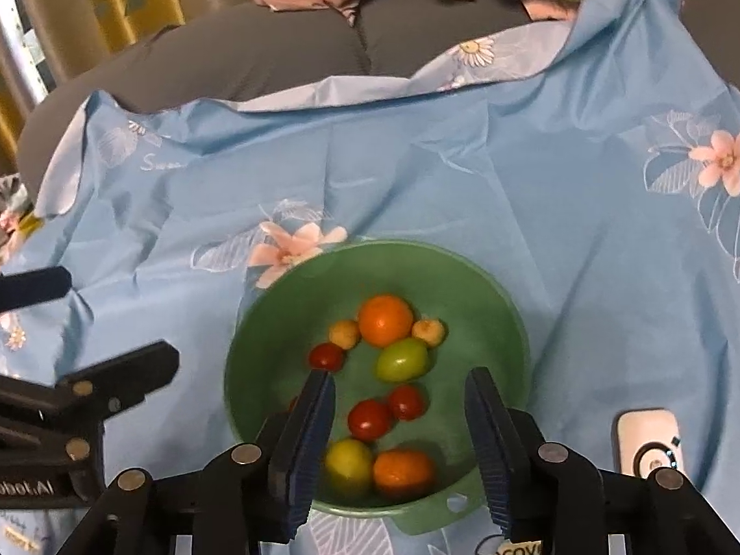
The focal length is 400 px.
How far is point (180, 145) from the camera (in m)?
0.568
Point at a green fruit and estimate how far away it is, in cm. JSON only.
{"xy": [404, 361], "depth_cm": 29.8}
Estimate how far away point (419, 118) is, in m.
0.556
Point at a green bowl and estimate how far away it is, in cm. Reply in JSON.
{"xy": [267, 367], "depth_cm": 29.6}
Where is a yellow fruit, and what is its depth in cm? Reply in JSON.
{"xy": [342, 332], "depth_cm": 32.9}
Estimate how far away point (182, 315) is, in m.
0.386
